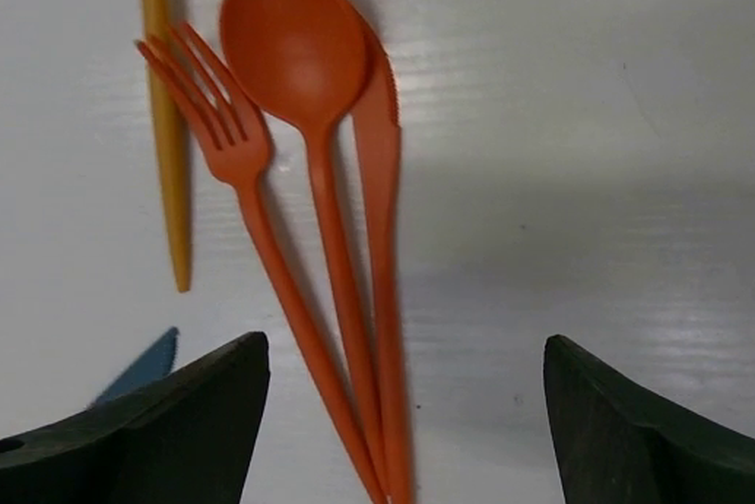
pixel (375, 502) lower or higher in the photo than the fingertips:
Lower
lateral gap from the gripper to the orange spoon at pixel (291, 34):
Left by 0.031 m
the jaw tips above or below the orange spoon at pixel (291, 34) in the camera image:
Below
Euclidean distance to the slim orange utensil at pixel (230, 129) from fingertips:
0.089 m
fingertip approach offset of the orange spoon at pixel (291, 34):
0.068 m
